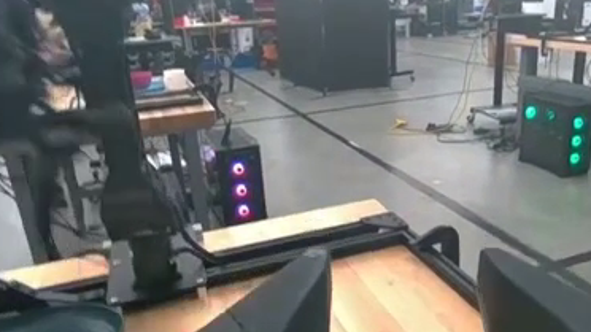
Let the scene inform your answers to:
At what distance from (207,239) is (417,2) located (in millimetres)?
5363

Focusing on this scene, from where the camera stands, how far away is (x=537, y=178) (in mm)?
3420

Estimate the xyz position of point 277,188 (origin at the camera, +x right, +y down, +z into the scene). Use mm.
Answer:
(-116, 160, 3650)

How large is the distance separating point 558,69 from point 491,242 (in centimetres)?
210.3

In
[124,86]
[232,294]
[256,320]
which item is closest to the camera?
[256,320]

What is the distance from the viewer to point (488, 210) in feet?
9.84

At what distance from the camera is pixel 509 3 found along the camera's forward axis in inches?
145.33

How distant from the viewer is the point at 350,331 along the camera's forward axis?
61.2cm

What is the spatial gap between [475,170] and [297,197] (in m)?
1.37

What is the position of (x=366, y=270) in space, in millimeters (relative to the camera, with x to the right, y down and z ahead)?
(107, 157, 751)

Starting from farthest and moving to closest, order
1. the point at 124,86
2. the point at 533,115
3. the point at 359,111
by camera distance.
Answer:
1. the point at 359,111
2. the point at 533,115
3. the point at 124,86

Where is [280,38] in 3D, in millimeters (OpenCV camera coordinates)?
(-147, -1433, 5920)

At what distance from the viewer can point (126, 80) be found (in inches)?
24.13

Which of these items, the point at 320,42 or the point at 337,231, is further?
the point at 320,42

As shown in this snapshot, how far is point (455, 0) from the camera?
18.385 ft

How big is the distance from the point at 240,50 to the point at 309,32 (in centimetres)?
80.1

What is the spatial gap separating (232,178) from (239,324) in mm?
2862

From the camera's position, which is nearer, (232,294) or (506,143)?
(232,294)

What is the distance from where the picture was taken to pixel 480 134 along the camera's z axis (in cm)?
444.2

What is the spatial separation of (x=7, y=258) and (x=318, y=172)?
82.25 inches

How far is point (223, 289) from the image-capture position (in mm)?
738

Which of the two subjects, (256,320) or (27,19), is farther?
(27,19)

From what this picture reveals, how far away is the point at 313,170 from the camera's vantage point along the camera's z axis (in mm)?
3957
